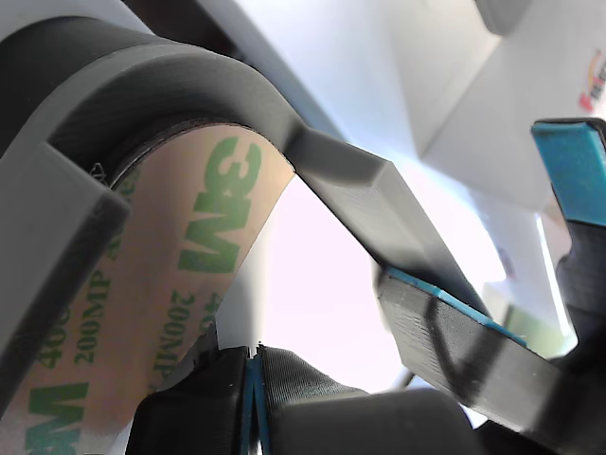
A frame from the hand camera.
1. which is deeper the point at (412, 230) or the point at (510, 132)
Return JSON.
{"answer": "point at (510, 132)"}
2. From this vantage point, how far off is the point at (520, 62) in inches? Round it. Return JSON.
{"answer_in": 13}
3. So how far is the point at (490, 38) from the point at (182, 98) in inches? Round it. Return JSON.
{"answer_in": 11}
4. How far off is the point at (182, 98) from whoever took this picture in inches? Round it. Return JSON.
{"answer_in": 4}
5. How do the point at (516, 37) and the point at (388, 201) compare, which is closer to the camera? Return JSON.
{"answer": "point at (388, 201)"}
